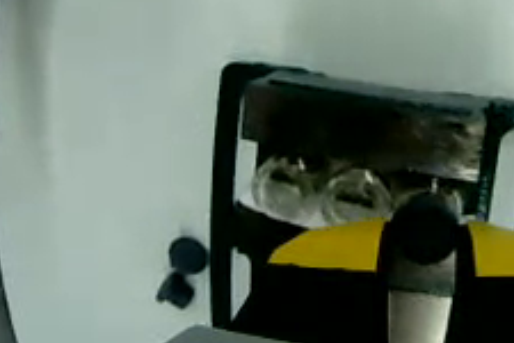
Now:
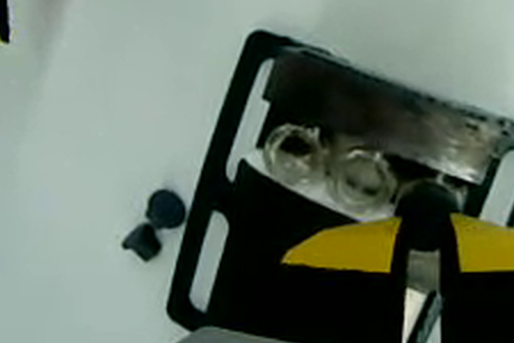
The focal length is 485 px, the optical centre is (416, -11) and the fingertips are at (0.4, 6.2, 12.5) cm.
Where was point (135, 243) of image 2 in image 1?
[168, 294]
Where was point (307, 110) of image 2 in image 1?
[290, 142]
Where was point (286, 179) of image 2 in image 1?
[281, 212]
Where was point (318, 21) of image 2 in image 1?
[289, 40]
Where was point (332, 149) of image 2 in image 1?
[321, 174]
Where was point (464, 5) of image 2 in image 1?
out of view
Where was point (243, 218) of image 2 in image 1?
[259, 252]
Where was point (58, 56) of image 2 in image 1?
[54, 137]
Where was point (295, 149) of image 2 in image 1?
[287, 180]
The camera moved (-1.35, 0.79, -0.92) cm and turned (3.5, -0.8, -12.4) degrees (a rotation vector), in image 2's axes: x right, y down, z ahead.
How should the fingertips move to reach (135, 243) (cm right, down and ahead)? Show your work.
In image 1: (168, 294)
Lens distortion: too large to triangulate
Estimated depth ≈ 17.2 cm
Right of the camera ≈ -12.9 cm
Down from the camera ≈ 11.6 cm
From the fingertips = (right, down, depth) - fingertips = (-12.9, 11.6, 17.2) - (0.4, 6.2, 12.5) = (-13.3, 5.4, 4.7) cm
Would the fingertips close on that exact spot? no
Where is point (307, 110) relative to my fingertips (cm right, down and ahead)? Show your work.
In image 1: (290, 142)
Lens distortion: too large to triangulate
Estimated depth ≈ 15.3 cm
Right of the camera ≈ -3.6 cm
Down from the camera ≈ 4.0 cm
From the fingertips = (right, down, depth) - fingertips = (-3.6, 4.0, 15.3) - (0.4, 6.2, 12.5) = (-4.0, -2.2, 2.8) cm
Would the fingertips close on that exact spot? no
